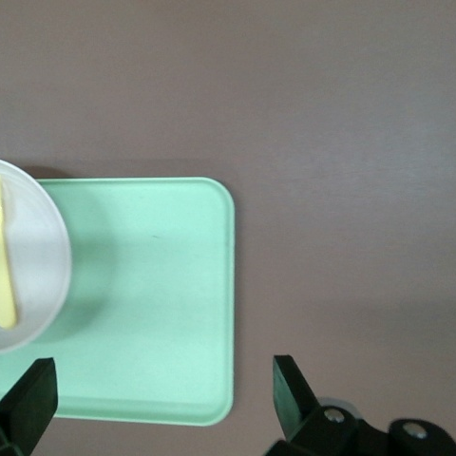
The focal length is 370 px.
remaining stroke from fingertips to the plate located at (35, 248) - 23.9 cm
TCP lateral offset to the tray located at (149, 285) - left 2.9 cm
TCP aim correction toward the plate located at (35, 248) - left 15.4 cm, up 1.2 cm
tool tip to the tray located at (149, 285) along axis - 22.6 cm
